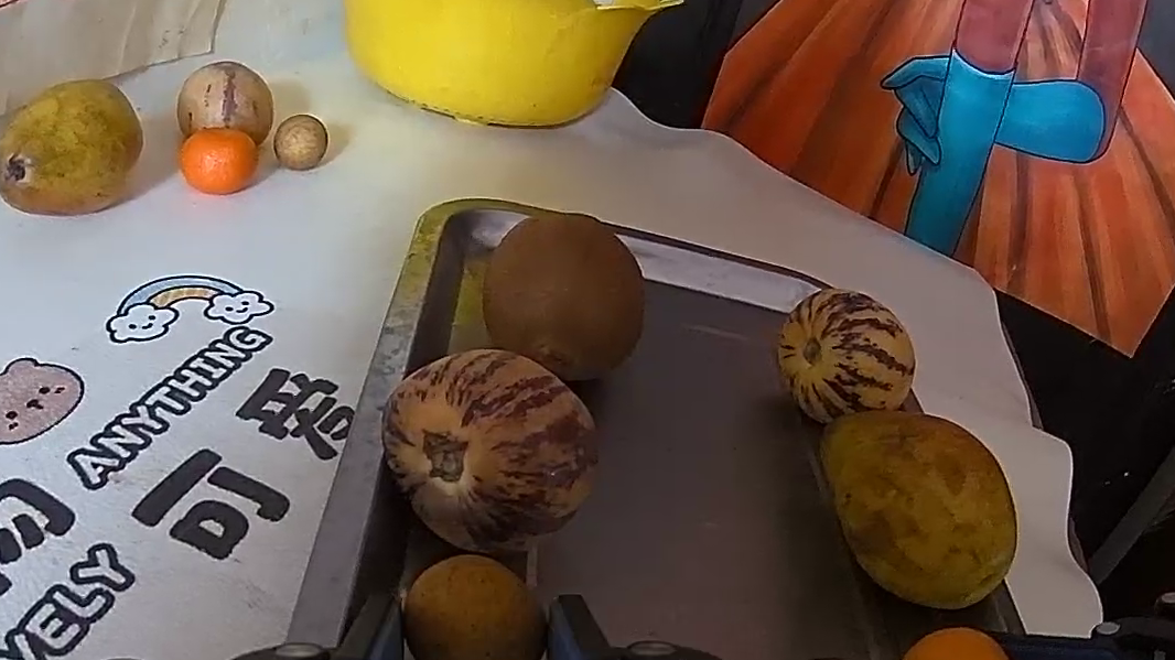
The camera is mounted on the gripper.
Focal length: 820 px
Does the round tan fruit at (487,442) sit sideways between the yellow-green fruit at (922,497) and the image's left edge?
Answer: Yes
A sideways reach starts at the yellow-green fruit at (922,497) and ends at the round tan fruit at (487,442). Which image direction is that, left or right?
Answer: Left
